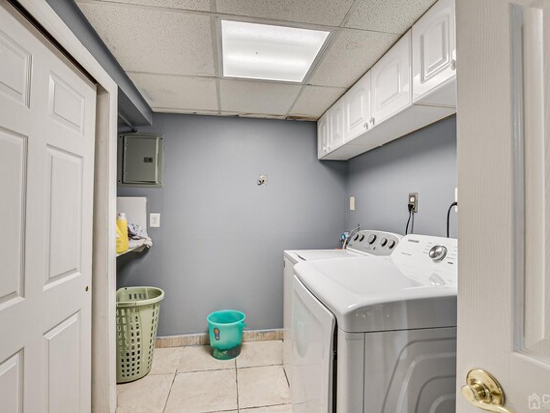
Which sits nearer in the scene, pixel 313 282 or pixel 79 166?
pixel 313 282

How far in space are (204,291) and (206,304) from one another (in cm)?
12

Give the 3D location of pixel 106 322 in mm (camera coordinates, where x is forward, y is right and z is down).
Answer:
(1566, -972, 670)

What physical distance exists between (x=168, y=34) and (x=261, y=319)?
2.38m

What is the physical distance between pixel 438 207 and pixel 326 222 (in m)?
1.26

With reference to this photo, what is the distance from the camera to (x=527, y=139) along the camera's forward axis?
0.46 meters

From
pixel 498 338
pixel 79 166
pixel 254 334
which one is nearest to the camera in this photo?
pixel 498 338

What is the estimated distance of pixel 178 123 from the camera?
253 cm

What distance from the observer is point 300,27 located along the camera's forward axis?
1367mm

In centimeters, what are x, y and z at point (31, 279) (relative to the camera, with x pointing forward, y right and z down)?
(104, -93, 28)

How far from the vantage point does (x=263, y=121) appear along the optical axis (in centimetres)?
266

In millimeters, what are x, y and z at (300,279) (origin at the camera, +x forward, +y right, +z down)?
(1361, 125, 364)

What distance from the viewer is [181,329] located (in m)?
2.52

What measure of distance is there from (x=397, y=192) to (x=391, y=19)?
112cm

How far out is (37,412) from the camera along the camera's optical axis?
1.06 metres

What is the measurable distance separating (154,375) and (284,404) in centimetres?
102

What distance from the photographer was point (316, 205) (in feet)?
9.10

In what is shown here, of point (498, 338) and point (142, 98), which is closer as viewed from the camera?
point (498, 338)

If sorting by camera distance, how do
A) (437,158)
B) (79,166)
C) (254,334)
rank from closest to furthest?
(79,166) → (437,158) → (254,334)

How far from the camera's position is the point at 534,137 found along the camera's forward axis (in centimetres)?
45

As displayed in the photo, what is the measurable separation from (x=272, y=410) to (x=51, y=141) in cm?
191

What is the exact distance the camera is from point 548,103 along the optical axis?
0.43 m
